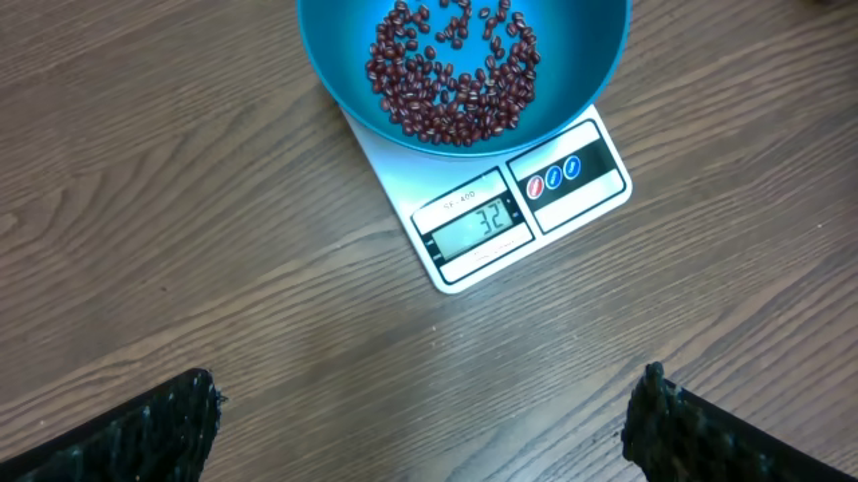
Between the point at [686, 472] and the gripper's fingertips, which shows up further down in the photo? The point at [686, 472].
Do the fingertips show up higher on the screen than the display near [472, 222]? No.
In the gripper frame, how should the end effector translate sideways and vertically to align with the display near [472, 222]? Right by 2.8 centimetres, then down by 4.4 centimetres.
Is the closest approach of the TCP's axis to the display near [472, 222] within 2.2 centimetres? No.
